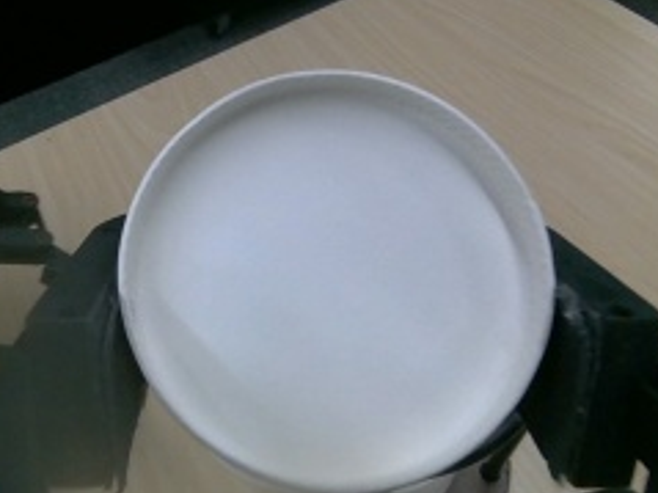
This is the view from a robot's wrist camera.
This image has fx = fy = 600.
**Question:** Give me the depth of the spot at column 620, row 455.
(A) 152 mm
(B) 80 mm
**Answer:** B

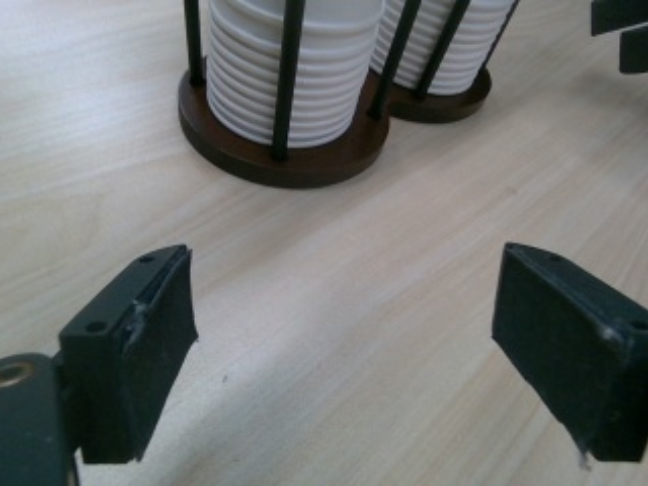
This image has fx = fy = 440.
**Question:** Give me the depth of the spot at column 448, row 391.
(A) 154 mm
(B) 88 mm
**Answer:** A

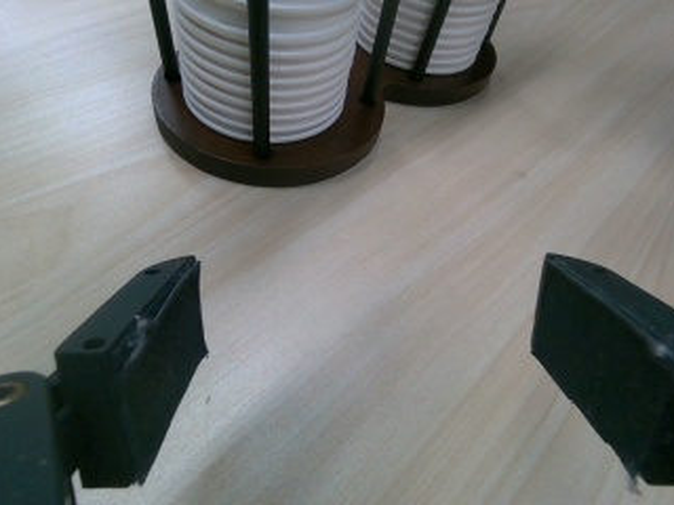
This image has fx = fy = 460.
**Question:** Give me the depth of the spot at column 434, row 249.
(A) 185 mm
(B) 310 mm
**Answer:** A

